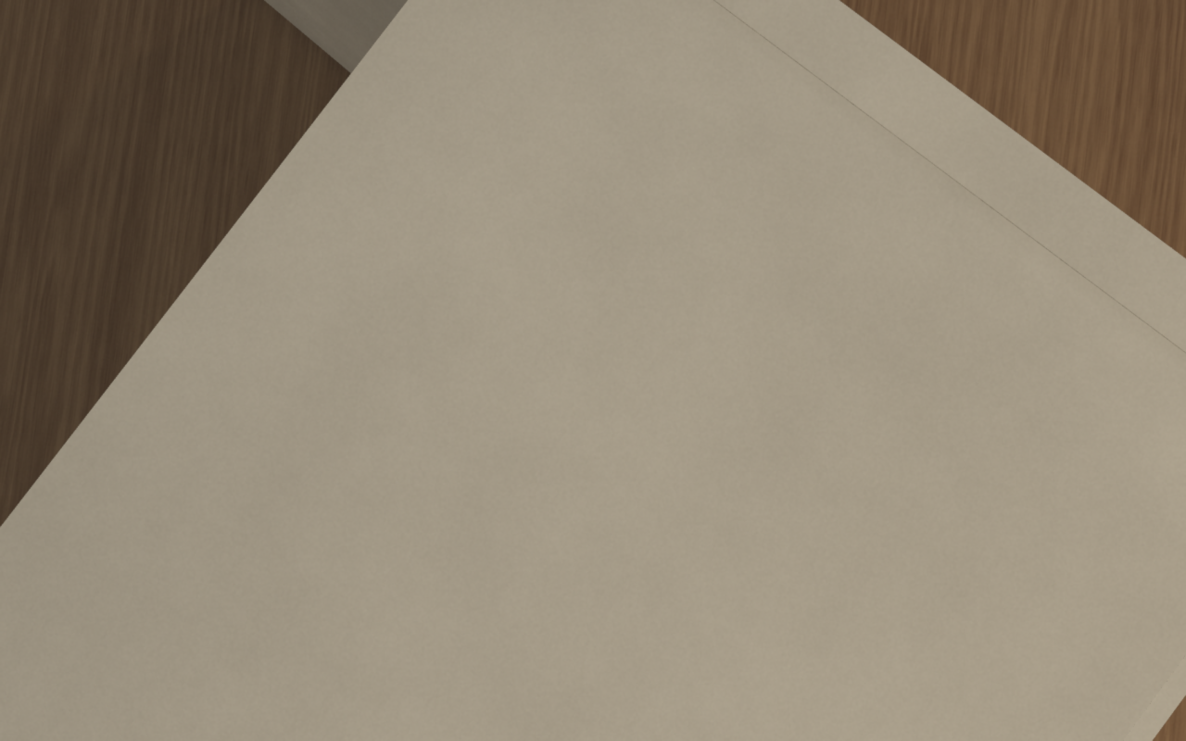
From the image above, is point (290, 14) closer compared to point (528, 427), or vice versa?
point (528, 427)

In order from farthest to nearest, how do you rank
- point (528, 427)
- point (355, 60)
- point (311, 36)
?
point (311, 36) > point (355, 60) > point (528, 427)

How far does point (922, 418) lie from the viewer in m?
0.203

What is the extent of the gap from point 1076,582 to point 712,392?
0.232 feet

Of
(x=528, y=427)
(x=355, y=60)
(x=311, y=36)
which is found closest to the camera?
(x=528, y=427)

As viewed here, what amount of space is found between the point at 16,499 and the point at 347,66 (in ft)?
1.260

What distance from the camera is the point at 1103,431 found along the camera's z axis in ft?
0.665

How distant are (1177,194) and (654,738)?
0.775 metres

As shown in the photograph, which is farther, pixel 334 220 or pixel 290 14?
pixel 290 14

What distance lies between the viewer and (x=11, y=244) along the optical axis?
832 millimetres

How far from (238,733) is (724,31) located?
0.148 meters

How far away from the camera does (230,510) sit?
202 mm

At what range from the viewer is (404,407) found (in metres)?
0.203

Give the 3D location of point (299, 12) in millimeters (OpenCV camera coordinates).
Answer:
(-185, -226, 737)

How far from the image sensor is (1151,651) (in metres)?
0.201

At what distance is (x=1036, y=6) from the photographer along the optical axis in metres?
0.838

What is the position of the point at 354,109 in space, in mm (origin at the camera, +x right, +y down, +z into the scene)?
(-42, -46, 205)

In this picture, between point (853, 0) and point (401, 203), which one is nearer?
point (401, 203)

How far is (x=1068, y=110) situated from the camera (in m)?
0.836

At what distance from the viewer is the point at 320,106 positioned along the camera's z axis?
83.5cm

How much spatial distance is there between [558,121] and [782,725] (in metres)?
0.111

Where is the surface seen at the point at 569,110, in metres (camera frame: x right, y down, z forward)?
(-0.004, -0.045, 0.205)

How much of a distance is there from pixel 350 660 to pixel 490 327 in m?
0.062
